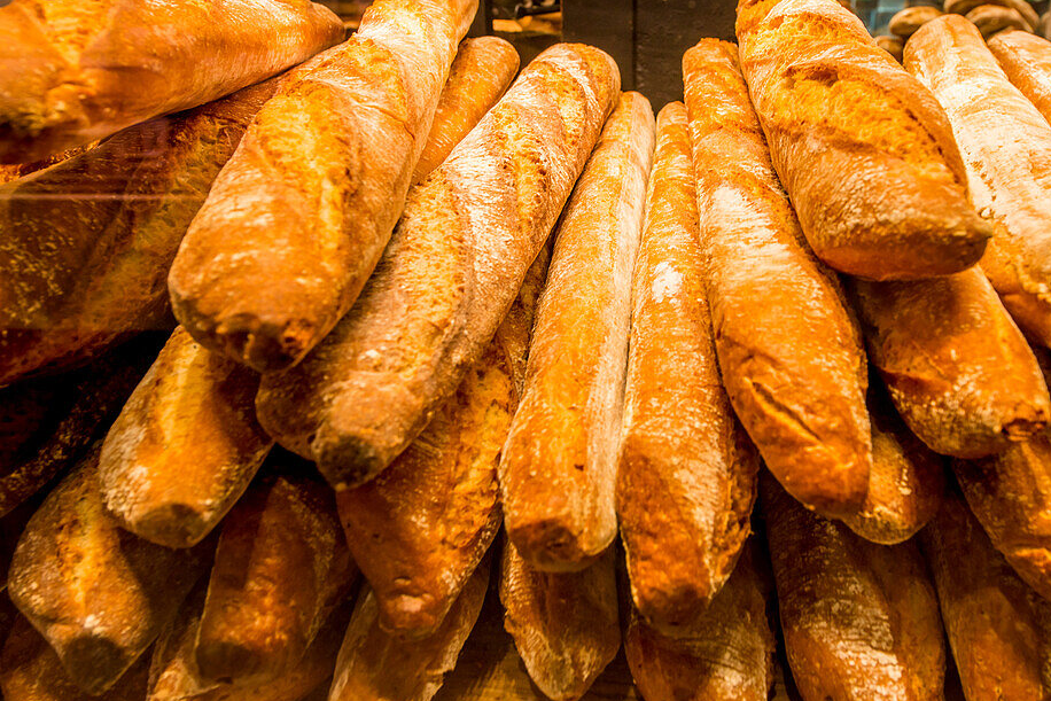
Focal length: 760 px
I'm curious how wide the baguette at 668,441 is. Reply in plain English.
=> About 6.3 cm, judging by the image.
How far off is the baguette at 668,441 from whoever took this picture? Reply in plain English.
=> It's roughly 46.0 cm from the lens.
